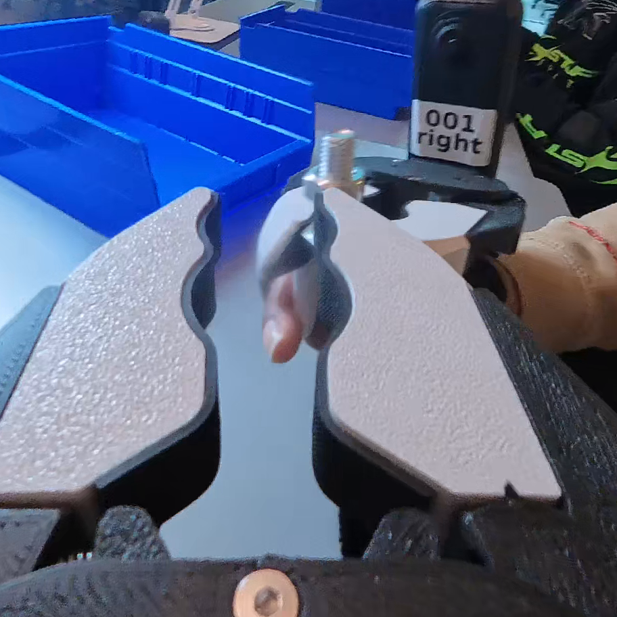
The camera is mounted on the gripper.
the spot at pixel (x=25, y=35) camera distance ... 48.9cm.
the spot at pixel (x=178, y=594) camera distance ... 5.4cm.
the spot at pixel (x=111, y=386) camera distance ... 7.6cm.
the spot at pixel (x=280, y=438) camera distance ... 30.6cm.
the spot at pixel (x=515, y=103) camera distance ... 91.5cm.
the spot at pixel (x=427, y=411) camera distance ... 7.7cm.
